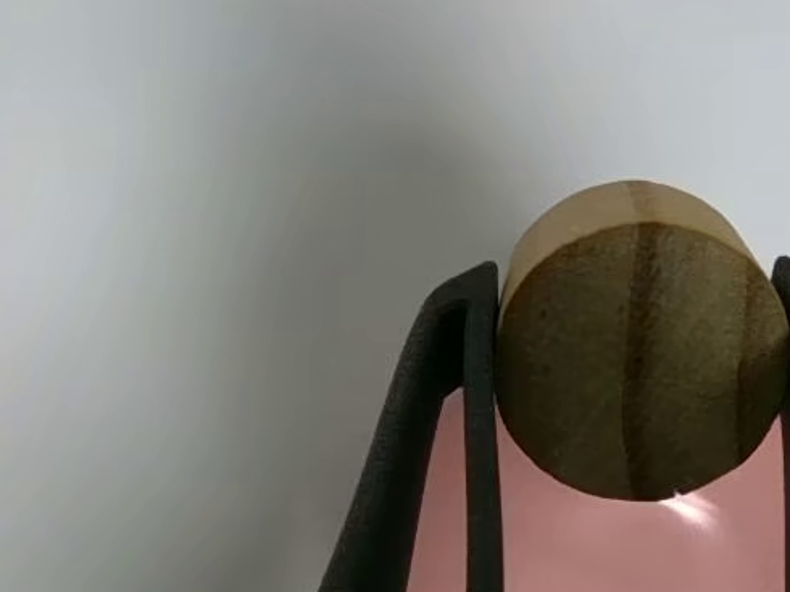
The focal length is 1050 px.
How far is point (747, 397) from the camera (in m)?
0.109
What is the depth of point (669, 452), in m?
0.111
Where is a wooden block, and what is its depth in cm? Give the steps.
Location: (645, 354)
Opposite edges: (642, 181), (642, 499)
Size in the image = 499 - 181 = 318 px
Actual size ≈ 3.4 cm
Distance from the camera = focal length × actual size / size in the image = 1050 × 3.4 / 318 = 11.2 cm
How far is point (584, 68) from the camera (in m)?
0.341
